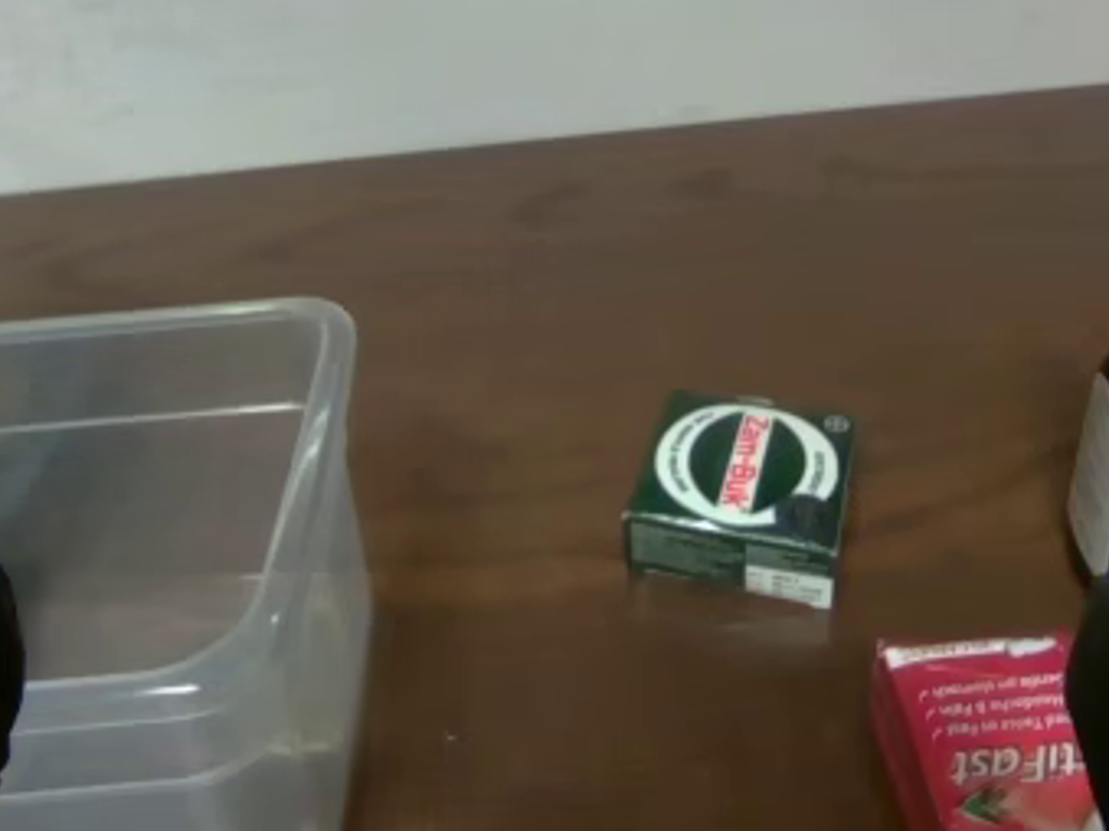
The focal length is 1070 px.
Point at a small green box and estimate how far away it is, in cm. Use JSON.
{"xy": [744, 482], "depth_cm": 32.1}
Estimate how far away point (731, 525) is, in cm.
30.8
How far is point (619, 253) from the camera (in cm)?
49.1
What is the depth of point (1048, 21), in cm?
58.9
